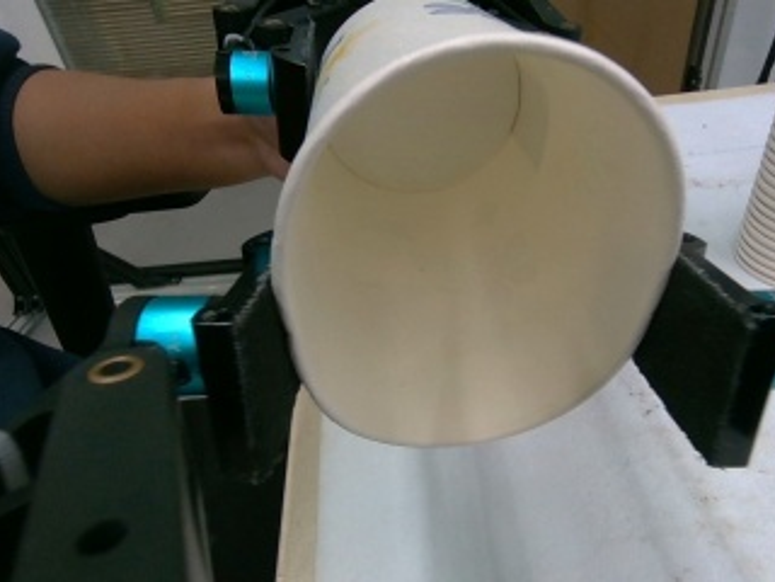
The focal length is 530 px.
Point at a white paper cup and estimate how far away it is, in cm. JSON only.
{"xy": [480, 209], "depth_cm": 14.1}
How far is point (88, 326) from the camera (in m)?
0.42
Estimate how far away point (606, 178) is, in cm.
9.6
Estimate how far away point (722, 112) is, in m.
0.52
